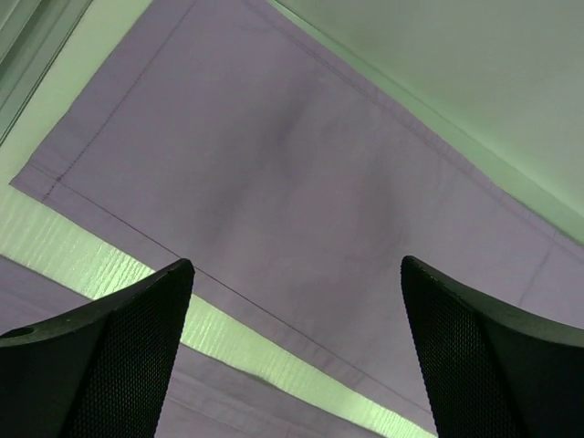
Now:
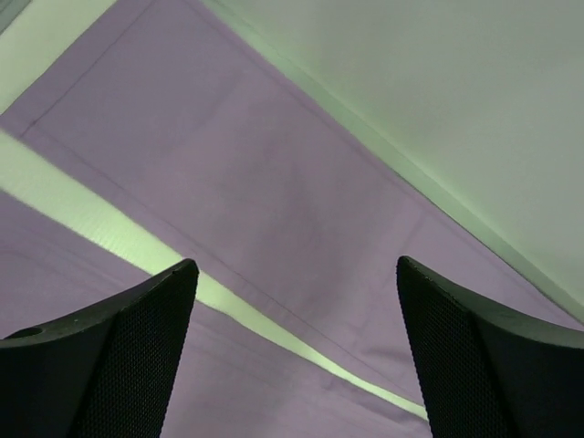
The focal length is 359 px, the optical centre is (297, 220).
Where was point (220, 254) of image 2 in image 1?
[316, 338]
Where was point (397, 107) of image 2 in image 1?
[537, 127]
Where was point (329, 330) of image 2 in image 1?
hidden
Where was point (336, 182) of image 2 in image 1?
[450, 229]
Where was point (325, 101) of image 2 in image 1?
[429, 123]
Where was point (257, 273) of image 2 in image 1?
[362, 356]
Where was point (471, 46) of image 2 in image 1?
out of view
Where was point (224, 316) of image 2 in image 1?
[325, 413]
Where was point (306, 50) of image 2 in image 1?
[408, 62]
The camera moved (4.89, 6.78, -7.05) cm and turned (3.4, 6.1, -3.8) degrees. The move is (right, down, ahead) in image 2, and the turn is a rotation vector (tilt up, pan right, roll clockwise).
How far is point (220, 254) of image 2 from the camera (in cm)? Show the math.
Match in image 1: (316, 338)
Lens distortion: small
With the camera's turn undone = (316, 338) rotated by (-3.4, -6.1, 3.8) degrees = (269, 362)
Shift in y = 362 - 254 = 108 px
Pixels from centre = 362 - 220 = 142 px
Depth = (focal length * move down - pixels from centre * move ahead) / shift = (359 * 6.78 - 142 * (-7.05)) / 108 = (2434.02 - (-1001.1)) / 108 = 3435.12 / 108 = 31.8 cm
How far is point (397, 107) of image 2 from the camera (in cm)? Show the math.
Match in image 1: (537, 127)
Lens distortion: small
With the camera's turn undone = (537, 127) rotated by (-3.4, -6.1, 3.8) degrees = (487, 168)
Shift in x = 487 - 397 = 90 px
Pixels from centre = 487 - 297 = 190 px
Depth = (focal length * move right - pixels from centre * move ahead) / shift = (359 * 4.89 - 190 * (-7.05)) / 90 = (1755.51 - (-1339.5)) / 90 = 3095.01 / 90 = 34.4 cm
